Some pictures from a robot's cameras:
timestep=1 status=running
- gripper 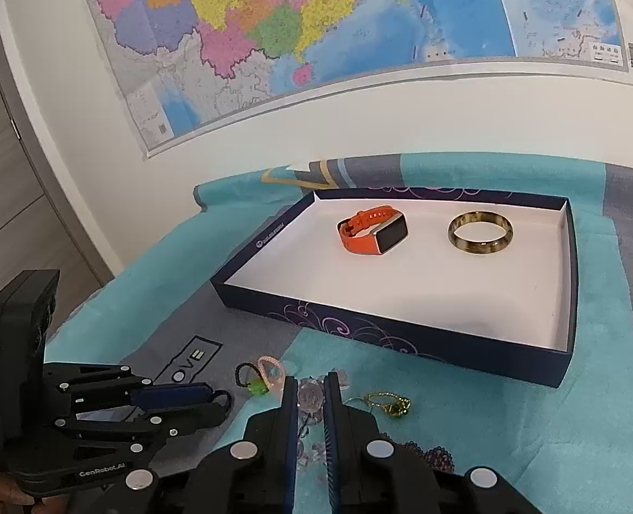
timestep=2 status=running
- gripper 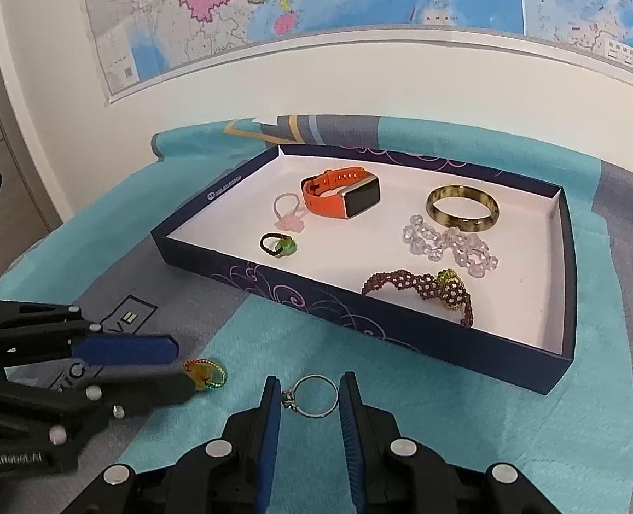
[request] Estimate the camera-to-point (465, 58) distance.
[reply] 28.2 cm
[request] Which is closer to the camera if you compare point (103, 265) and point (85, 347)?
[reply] point (85, 347)
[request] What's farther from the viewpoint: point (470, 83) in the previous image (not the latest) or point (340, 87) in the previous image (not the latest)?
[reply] point (340, 87) in the previous image (not the latest)
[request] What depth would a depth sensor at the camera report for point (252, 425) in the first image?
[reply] 8.5 cm
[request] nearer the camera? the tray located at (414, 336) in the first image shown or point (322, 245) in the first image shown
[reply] the tray located at (414, 336) in the first image shown
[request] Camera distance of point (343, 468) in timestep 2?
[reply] 12.2 cm
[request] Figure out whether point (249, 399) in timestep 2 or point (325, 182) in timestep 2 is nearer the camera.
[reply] point (249, 399) in timestep 2
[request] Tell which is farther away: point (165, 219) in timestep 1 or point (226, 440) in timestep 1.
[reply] point (165, 219) in timestep 1
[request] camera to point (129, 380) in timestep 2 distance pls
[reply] 12.2 cm
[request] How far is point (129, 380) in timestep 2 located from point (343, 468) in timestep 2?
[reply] 10.1 cm
